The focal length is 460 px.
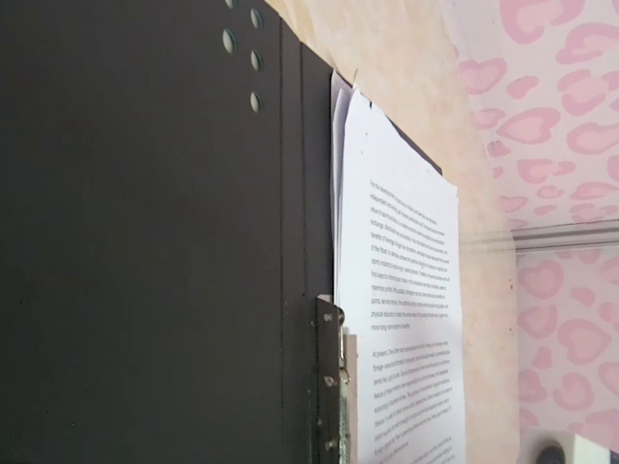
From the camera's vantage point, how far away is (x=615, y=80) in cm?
56.9

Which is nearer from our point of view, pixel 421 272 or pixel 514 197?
pixel 421 272

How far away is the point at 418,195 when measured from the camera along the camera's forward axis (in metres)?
0.34

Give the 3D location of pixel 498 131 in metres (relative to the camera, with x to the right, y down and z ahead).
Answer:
(0.261, -0.128, 0.665)

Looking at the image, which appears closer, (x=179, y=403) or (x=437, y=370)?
(x=179, y=403)

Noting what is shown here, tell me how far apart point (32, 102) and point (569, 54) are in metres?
0.59

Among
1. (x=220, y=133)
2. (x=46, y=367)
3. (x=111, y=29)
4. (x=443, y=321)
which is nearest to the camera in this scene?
(x=46, y=367)

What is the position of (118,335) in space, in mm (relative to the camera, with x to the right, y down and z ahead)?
(-47, 24, 109)

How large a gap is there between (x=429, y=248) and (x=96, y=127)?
0.939 ft

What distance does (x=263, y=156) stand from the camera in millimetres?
172

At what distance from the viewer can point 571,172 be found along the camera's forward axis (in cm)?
72.4

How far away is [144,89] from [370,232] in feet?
0.51

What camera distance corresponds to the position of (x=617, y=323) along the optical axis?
78.7 centimetres

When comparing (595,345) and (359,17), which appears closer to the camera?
(359,17)

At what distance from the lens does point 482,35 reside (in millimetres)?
534

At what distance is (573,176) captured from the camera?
2.404 ft

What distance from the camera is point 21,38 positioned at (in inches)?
3.81

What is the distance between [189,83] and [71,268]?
0.217 feet

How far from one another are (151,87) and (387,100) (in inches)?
8.05

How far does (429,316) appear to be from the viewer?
1.126 ft

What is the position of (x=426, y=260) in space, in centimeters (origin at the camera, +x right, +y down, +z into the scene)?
(8.5, 2.1, 34.6)

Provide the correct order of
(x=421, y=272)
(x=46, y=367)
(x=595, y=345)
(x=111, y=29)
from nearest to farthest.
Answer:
(x=46, y=367) → (x=111, y=29) → (x=421, y=272) → (x=595, y=345)
